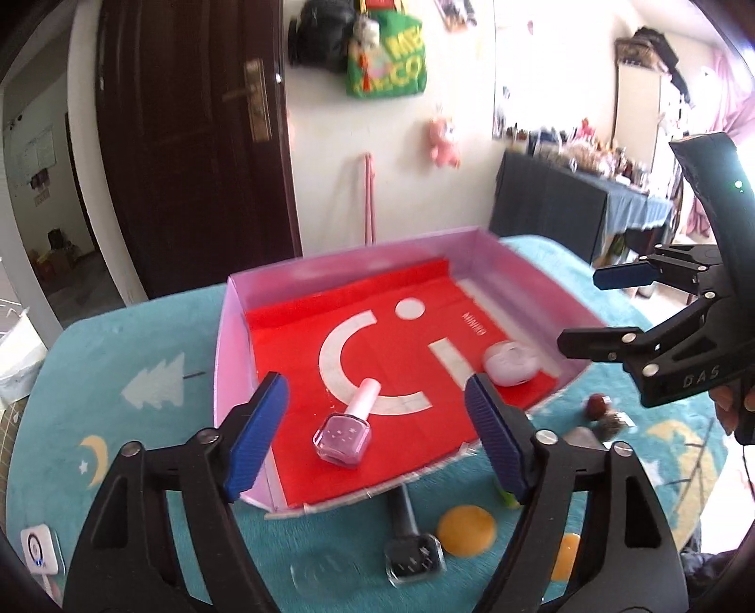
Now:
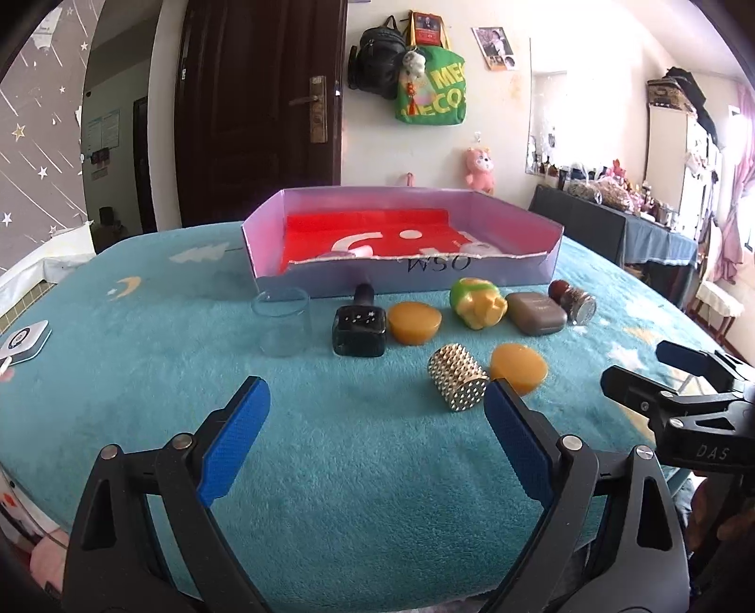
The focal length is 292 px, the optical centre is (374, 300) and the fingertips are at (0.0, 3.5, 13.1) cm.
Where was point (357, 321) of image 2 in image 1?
[414, 568]
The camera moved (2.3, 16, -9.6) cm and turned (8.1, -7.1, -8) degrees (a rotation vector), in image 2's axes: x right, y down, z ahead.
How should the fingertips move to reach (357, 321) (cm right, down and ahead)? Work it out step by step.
Match in image 1: (414, 568)
Lens distortion: too large to triangulate
Depth ≈ 18.7 cm
Right of the camera = (x - centre x) × depth / focal length = (357 - 374) × 18.7 / 292 = -1.1 cm
Down from the camera = (y - centre y) × depth / focal length = (321 - 300) × 18.7 / 292 = 1.3 cm
Offset = (right, down, depth) - fingertips = (-1.1, 1.3, 18.7) - (0.0, 3.5, 13.1) = (-1.1, -2.2, 5.6) cm
Between the fingers? no
